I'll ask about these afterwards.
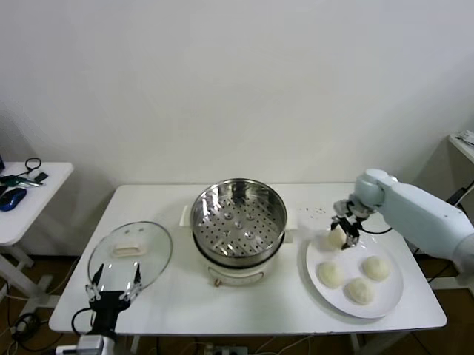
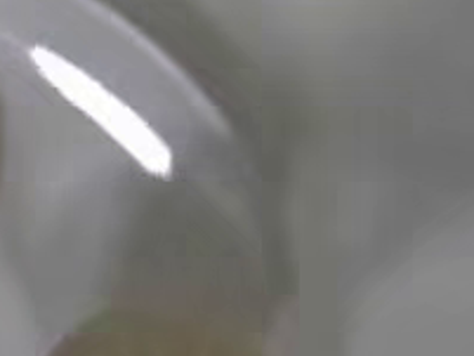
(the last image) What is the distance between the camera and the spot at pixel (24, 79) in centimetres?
25.3 cm
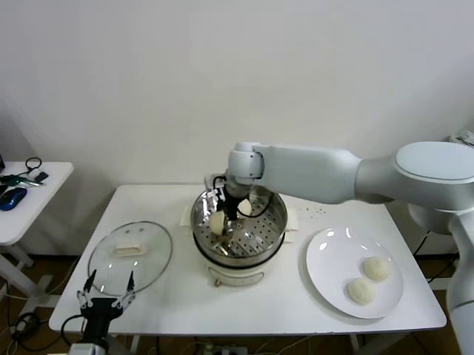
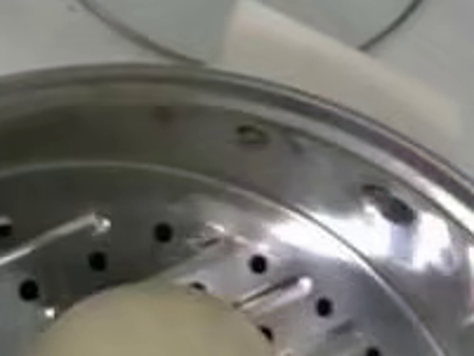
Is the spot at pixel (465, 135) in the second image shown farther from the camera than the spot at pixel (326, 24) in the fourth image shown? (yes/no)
No
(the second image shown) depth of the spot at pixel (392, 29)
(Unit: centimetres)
29.8 cm
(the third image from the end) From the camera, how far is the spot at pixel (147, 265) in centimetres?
26.7 cm
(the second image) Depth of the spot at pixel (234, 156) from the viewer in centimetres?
26.0 cm
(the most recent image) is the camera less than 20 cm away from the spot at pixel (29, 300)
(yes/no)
No
